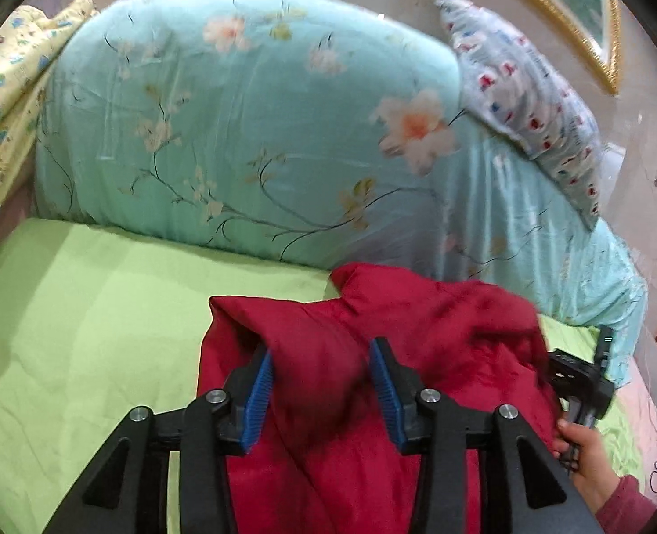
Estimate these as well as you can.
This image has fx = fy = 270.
<question>Can you measure the surface at (164, 441) to the surface at (243, 166) in millimetres? Leave out the unit.</question>
<answer>288</answer>
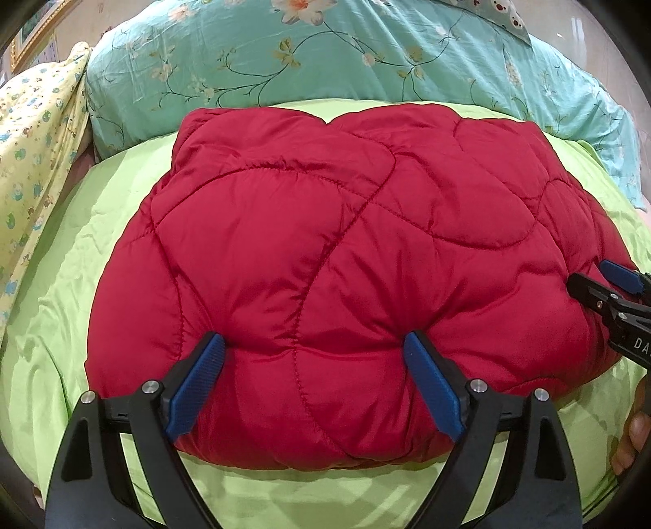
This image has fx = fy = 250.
<question>Can you measure the surface at (468, 325) to the surface at (430, 126) in millimetres? Leave out the unit.</question>
<answer>178</answer>
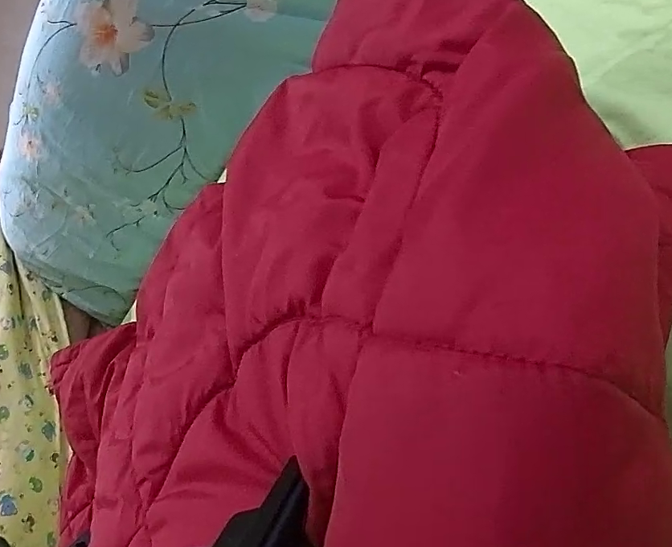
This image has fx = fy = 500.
<question>Can you measure the surface at (202, 300) to the surface at (550, 466) in millimetres? Leave out the unit.</question>
<answer>149</answer>
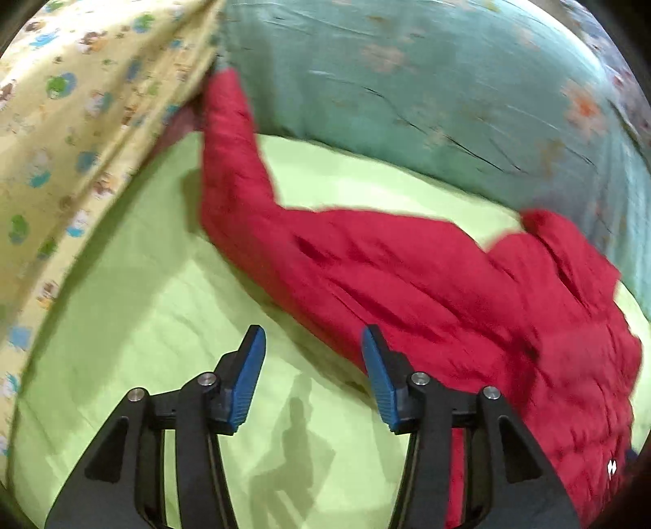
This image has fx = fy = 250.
<question>Can you measure the surface at (273, 81) to the surface at (285, 186) in millimetres? Leave out the unit.</question>
<answer>178</answer>
